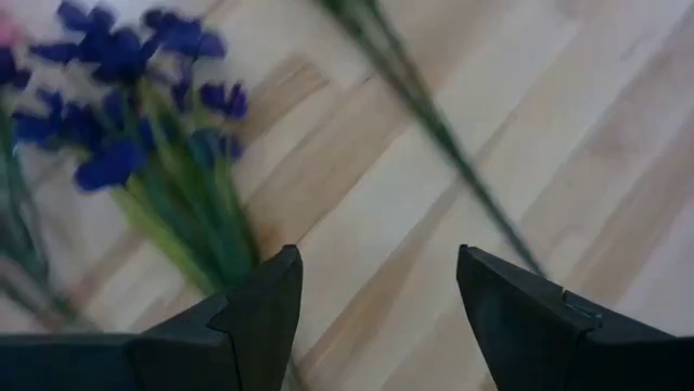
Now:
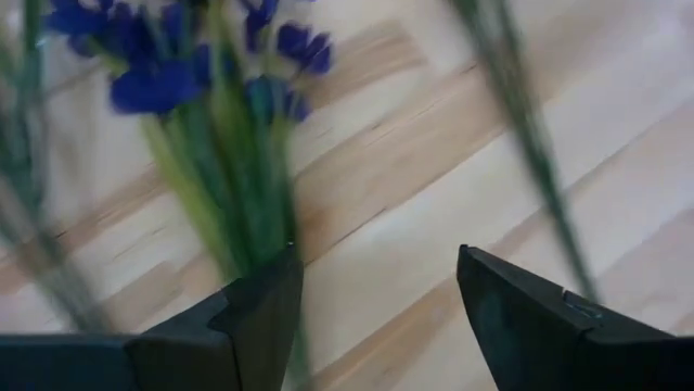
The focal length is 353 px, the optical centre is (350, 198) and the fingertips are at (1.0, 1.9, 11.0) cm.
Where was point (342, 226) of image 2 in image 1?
[293, 234]
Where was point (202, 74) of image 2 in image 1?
[147, 141]
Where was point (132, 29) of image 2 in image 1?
[84, 121]
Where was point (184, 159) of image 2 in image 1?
[152, 211]
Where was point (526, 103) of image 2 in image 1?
[422, 93]
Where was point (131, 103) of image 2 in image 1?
[97, 180]
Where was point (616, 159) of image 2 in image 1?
[512, 120]
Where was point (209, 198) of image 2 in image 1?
[179, 238]
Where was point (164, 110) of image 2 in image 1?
[124, 178]
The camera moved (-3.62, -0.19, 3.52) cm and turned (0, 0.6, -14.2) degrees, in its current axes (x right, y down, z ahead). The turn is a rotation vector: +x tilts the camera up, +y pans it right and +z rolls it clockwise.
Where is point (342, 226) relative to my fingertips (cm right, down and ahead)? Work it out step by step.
In image 1: (293, 234)
Lens distortion: small
Without the rotation = (293, 234) rotated by (0, -0.6, 14.2) degrees = (282, 219)
Disparity in x = 282 - 342 = -60 px
Pixels from centre = 282 - 350 = -68 px
Depth = (focal length * move right - pixels from centre * move ahead) / disparity = (353 * (-3.62) - (-68) * 3.52) / (-60) = (-1277.86 - (-239.36)) / (-60) = -1038.5 / (-60) = 17.3 cm
Right of the camera = (x - centre x) * depth / focal length = (342 - 350) * 17.3 / 353 = -0.4 cm
Down from the camera = (y - centre y) * depth / focal length = (226 - 198) * 17.3 / 353 = 1.4 cm
Offset = (right, down, depth) - fingertips = (-0.4, 1.4, 17.3) - (1.0, 1.9, 11.0) = (-1.4, -0.5, 6.3) cm
If I closed now, would that point be between the fingertips? no
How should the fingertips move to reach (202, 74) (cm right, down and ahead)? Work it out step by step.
In image 1: (147, 141)
Lens distortion: small
Without the rotation = (147, 141) rotated by (0, -0.6, 14.2) degrees = (162, 92)
Disparity in x = 162 - 202 = -40 px
Pixels from centre = 162 - 350 = -188 px
Depth = (focal length * move right - pixels from centre * move ahead) / disparity = (353 * (-3.62) - (-188) * 3.52) / (-40) = (-1277.86 - (-661.76)) / (-40) = -616.1 / (-40) = 15.4 cm
Right of the camera = (x - centre x) * depth / focal length = (202 - 350) * 15.4 / 353 = -6.5 cm
Down from the camera = (y - centre y) * depth / focal length = (74 - 198) * 15.4 / 353 = -5.4 cm
Offset = (right, down, depth) - fingertips = (-6.5, -5.4, 15.4) - (1.0, 1.9, 11.0) = (-7.5, -7.3, 4.4) cm
If I closed now, would that point be between the fingertips? no
